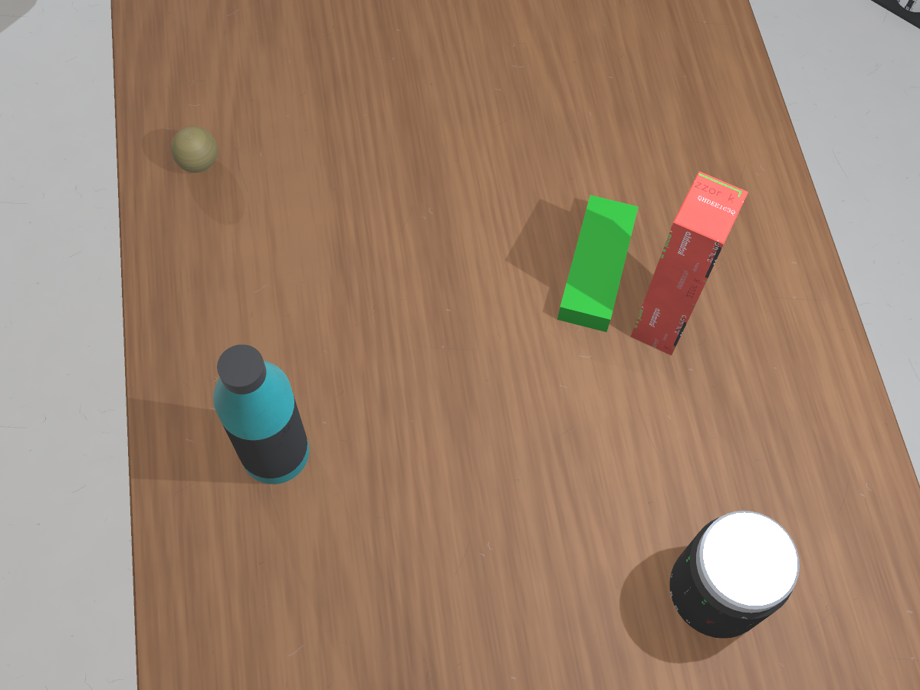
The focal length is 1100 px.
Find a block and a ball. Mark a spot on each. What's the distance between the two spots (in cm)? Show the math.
Block: at (598, 264), depth ≈ 91.2 cm
Ball: at (194, 149), depth ≈ 93.8 cm
Difference in the image plane ≈ 35.6 cm
Depth difference = 93.8 - 91.2 = 2.6 cm
Total distance = √(difference in the image plane² + depth difference²) = √(35.6² + 2.6²) = 35.7 cm
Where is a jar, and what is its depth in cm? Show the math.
Position in the image: (734, 574)
Opposite edges: (695, 535), (772, 612)
Apparent size = √((772 - 695)² + (612 - 535)²) = 109 px
Actual size ≈ 7.0 cm
Distance = focal length · actual size / apparent size = 1100 · 7.0 / 109 = 70.6 cm
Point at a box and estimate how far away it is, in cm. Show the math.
Position in the image: (687, 261)
Opposite edges: (662, 251), (709, 273)
Apparent size = √((709 - 662)² + (273 - 251)²) = 52 px
Actual size ≈ 3.6 cm
Distance = focal length · actual size / apparent size = 1100 · 3.6 / 52 = 76.2 cm
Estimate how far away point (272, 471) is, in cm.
82.3
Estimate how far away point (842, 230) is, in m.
1.742
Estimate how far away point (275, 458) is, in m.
0.800
